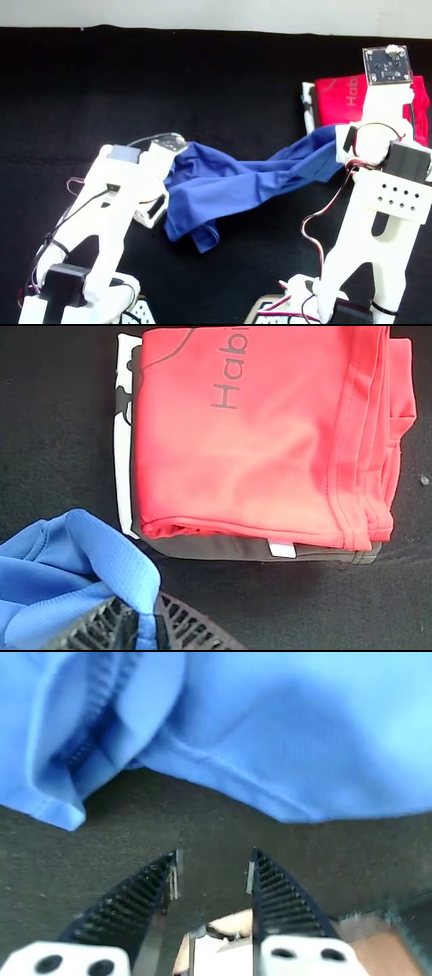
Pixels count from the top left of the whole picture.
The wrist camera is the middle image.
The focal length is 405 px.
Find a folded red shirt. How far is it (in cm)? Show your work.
Location: (252, 443)
Edges: (134, 438), (401, 438)
Apparent size = 401 - 134 = 267 px
Physical size ≈ 17.2 cm
Distance = focal length * physical size / apparent size = 405 * 17.2 / 267 = 26.1 cm
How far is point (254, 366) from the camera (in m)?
0.26
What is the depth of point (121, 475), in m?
0.28
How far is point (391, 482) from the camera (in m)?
0.27
